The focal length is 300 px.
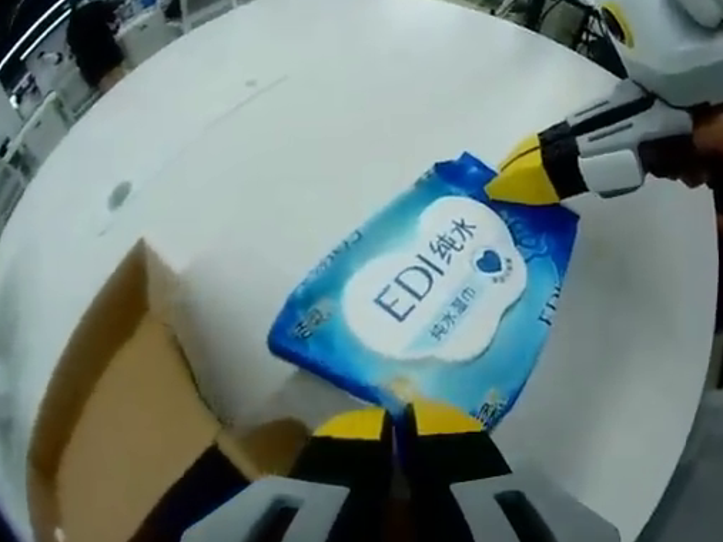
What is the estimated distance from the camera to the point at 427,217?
0.167m

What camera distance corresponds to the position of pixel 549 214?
0.535ft

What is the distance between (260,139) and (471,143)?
0.647 feet

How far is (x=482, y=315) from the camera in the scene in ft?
0.461

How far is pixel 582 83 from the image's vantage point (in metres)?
0.287

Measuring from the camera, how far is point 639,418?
0.126m

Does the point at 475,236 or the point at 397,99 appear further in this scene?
the point at 397,99

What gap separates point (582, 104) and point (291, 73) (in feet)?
1.224

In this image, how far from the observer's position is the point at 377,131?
0.249 metres

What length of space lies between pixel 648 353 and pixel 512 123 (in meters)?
0.245

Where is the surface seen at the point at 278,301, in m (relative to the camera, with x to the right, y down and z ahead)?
(-0.054, 0.020, 0.192)

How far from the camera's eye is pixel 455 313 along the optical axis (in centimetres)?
14.2

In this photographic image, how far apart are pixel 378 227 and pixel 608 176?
125 millimetres

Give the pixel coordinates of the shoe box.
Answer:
(104,415)

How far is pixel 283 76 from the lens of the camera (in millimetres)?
313

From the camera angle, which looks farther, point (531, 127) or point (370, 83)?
point (370, 83)

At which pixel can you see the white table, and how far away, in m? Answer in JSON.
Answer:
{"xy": [290, 87], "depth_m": 0.299}

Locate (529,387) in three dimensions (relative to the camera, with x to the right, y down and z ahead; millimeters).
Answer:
(100, 72, 152)
